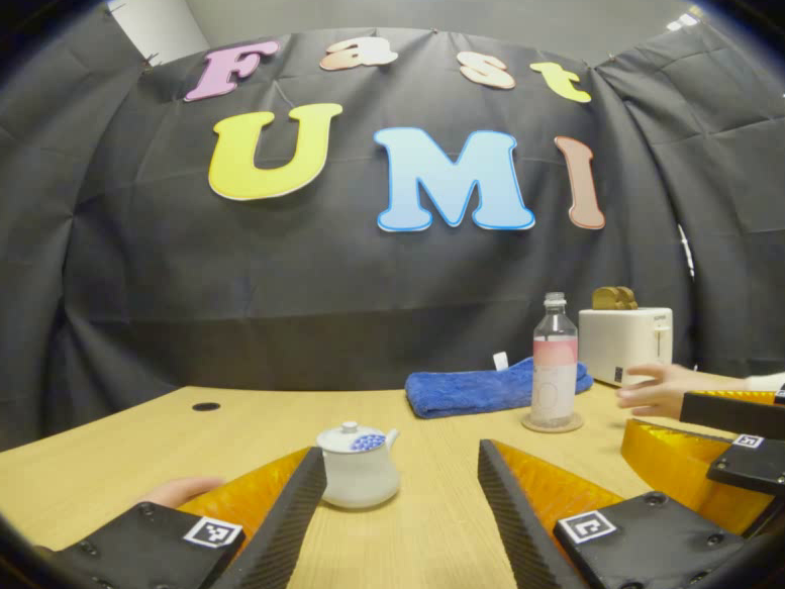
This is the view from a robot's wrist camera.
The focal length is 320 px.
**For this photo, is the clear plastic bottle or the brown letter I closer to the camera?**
the clear plastic bottle

